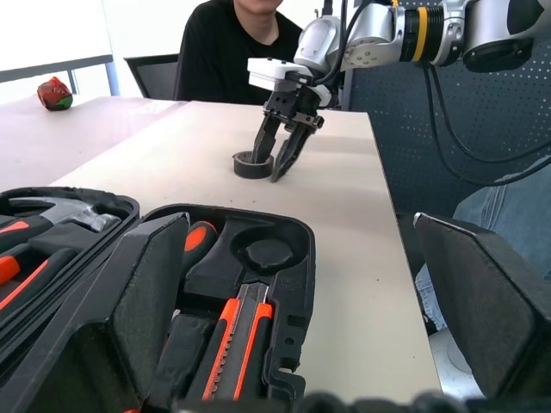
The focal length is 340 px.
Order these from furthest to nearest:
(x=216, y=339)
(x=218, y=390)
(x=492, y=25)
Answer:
(x=492, y=25)
(x=216, y=339)
(x=218, y=390)

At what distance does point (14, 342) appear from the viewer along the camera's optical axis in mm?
170

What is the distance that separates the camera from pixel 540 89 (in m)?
0.945

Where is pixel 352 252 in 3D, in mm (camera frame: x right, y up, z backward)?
(67, -37, -287)

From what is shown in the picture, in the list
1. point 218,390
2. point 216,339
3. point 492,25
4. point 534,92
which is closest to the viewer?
point 218,390

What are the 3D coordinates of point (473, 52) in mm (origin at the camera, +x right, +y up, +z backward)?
(196, 153, -329)

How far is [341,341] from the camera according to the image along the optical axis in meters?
0.209

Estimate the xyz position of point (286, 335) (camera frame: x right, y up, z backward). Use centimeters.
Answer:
(0.7, -6.6, -17.8)

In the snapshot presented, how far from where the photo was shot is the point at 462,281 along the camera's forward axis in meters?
0.078

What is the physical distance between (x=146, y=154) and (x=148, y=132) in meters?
0.107

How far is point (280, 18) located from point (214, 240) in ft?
2.765

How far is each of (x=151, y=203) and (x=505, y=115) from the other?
3.553ft

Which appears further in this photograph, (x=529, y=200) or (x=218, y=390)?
(x=529, y=200)

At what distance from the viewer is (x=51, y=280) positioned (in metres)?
0.214

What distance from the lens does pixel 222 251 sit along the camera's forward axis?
0.805 ft

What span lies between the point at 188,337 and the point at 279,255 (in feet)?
0.315

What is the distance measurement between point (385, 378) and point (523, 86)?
3.613ft

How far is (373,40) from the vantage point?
34.8 centimetres

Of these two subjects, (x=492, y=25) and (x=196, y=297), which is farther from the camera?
(x=492, y=25)

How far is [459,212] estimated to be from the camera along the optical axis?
2.815 ft

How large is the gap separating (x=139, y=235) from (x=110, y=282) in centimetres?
1.5

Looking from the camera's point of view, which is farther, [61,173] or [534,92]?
[534,92]

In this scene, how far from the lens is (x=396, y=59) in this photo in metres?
0.367
